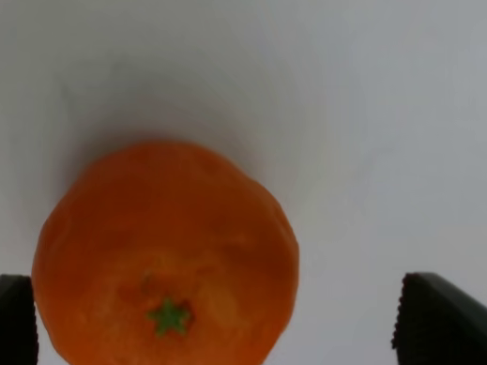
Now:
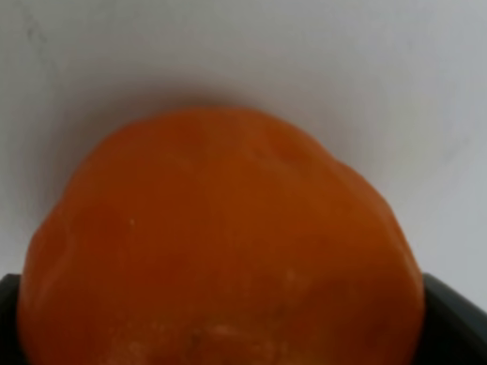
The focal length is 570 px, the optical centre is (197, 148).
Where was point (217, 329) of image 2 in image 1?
[174, 254]
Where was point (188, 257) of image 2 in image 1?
[157, 213]
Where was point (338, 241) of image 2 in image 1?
[247, 205]
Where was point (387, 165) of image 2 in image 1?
[305, 182]
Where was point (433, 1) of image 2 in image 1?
[320, 70]
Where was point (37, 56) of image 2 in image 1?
[66, 111]
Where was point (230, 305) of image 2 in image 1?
[182, 240]
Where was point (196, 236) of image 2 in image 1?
[162, 202]
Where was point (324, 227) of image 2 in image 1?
[238, 197]
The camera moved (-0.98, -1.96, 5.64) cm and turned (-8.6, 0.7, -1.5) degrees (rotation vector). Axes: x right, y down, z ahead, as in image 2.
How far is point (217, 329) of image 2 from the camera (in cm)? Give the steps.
In image 1: (174, 254)
Lens distortion: small
Corrected for the turn = (174, 254) rotated by (8.6, -0.7, 1.5) degrees = (166, 167)
Disparity in y = 167 − 329 = -162 px
Pixels from centre = 167 − 148 = 19 px
Depth = (focal length × move down − pixels from centre × move ahead) / disparity = (570 × (-1.96) − 19 × 5.64) / (-162) = (-1117.2 − 107.16) / (-162) = -1224.36 / (-162) = 7.6 cm
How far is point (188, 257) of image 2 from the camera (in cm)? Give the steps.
In image 1: (157, 213)
Lens distortion: small
Corrected for the turn = (157, 213) rotated by (8.6, -0.7, 1.5) degrees = (150, 126)
Disparity in y = 126 − 257 = -131 px
Pixels from centre = 126 − 148 = -22 px
Depth = (focal length × move down − pixels from centre × move ahead) / disparity = (570 × (-1.96) − (-22) × 5.64) / (-131) = (-1117.2 − (-124.08)) / (-131) = -993.12 / (-131) = 7.6 cm
